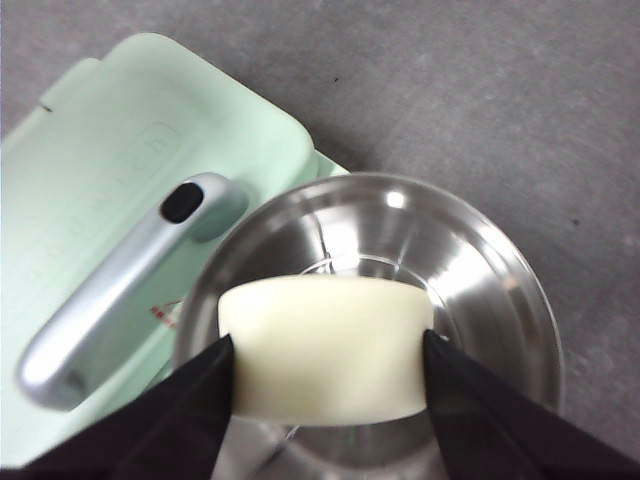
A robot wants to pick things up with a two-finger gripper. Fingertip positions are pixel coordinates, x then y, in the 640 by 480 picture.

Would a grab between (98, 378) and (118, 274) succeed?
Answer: No

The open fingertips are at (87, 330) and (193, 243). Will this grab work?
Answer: No

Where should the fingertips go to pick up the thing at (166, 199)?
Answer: [[91, 260], [196, 313]]

